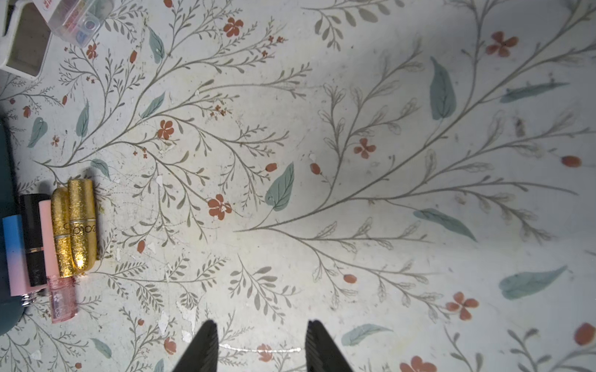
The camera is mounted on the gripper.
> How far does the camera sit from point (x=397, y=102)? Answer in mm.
168 millimeters
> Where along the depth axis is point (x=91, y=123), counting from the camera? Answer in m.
0.205 meters
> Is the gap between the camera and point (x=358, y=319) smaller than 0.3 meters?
yep
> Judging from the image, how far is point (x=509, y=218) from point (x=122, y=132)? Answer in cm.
28.1 centimeters
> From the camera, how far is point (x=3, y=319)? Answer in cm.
19.1 centimeters
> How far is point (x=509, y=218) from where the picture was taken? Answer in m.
0.157 meters
